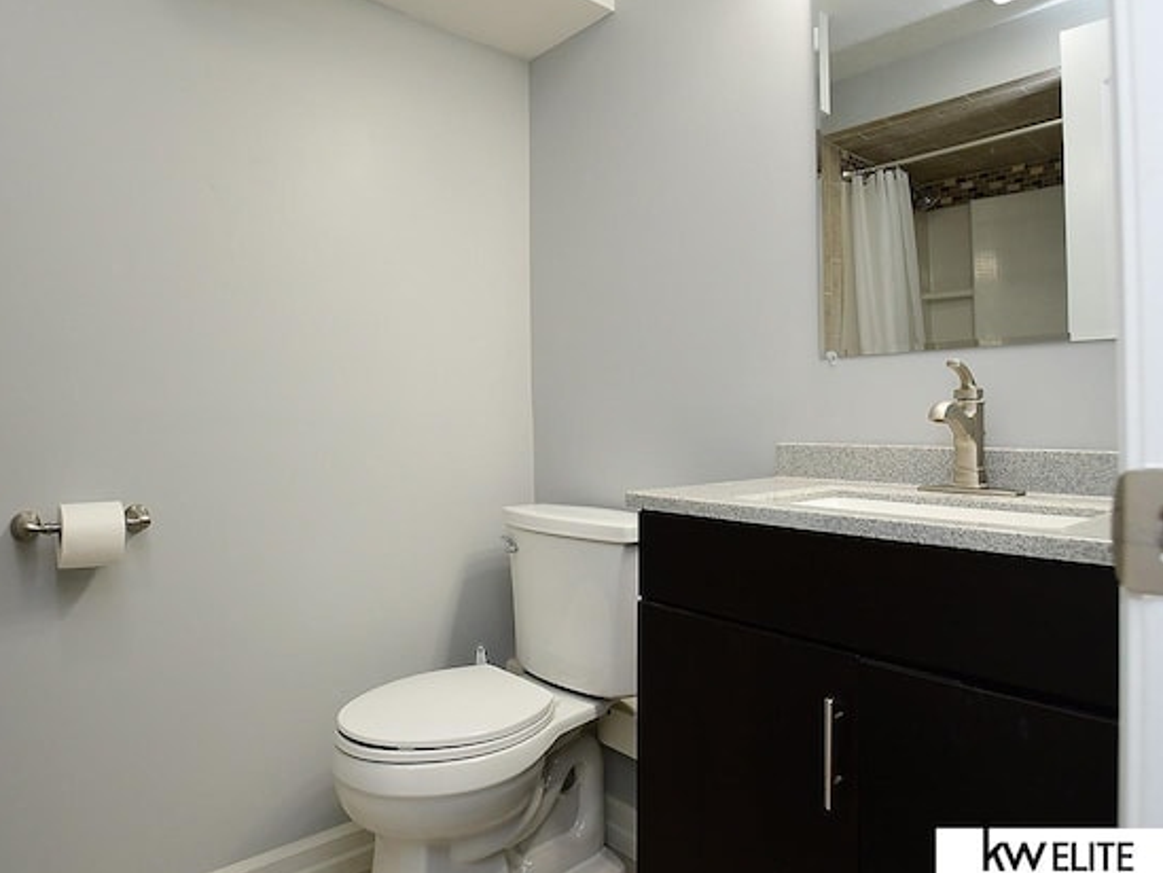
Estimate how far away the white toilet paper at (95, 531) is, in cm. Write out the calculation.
Opposite edges: (58, 535), (126, 535)
Physical span ≈ 13.0 cm
Span in the image = 126 - 58 = 68 px
Focal length ≈ 750 px
Distance = focal length · physical span / span in the image = 750 · 13.0 / 68 = 143.4 cm
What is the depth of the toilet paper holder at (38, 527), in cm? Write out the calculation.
Opposite edges: (9, 527), (151, 519)
Physical span ≈ 27.1 cm
Span in the image = √((151 - 9)² + (527 - 519)²) = 142 px
Distance = focal length · physical span / span in the image = 750 · 27.1 / 142 = 143.1 cm
